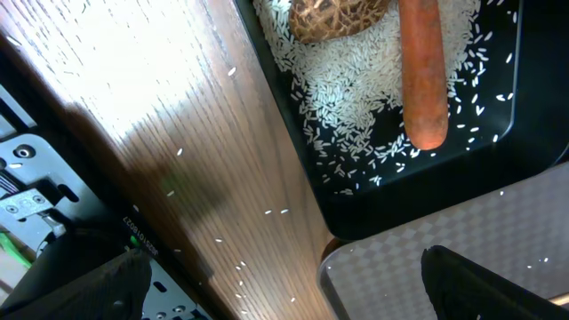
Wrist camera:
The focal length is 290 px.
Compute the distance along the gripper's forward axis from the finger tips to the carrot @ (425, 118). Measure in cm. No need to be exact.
12 centimetres
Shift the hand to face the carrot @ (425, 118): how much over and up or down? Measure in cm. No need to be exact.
9 centimetres to the right, 1 centimetre up
